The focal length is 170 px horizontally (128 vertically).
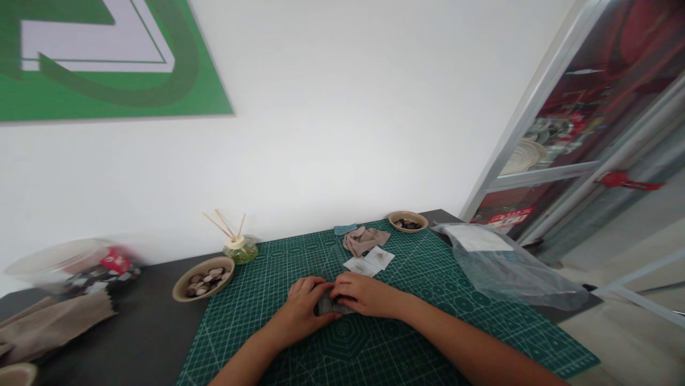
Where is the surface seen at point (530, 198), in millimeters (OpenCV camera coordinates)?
(1289, 45, 1128)

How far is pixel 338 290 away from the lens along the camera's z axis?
306mm

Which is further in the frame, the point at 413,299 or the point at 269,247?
the point at 269,247

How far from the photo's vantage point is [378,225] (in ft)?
1.840

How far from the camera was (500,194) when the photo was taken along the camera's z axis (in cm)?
127.3

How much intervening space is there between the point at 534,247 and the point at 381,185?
4.186ft

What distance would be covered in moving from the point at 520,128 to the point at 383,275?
0.647 metres

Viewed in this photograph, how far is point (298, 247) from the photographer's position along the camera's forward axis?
0.479m

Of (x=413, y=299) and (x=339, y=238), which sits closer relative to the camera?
(x=413, y=299)

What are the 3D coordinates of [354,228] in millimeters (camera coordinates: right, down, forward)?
(48, 152, 547)

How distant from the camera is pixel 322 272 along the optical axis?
0.396 meters

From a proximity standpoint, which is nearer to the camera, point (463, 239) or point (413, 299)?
point (413, 299)

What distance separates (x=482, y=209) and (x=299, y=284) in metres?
1.787

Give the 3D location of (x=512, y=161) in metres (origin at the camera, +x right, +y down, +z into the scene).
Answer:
(0.675, -0.166, 0.651)

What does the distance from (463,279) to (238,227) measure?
547mm

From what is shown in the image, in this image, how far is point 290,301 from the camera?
0.306 metres

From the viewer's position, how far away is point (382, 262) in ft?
1.359

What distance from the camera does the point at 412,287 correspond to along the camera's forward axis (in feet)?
1.157

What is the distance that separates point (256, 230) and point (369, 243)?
1.043 feet

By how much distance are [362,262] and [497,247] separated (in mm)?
335

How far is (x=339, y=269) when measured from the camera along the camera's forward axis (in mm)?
403
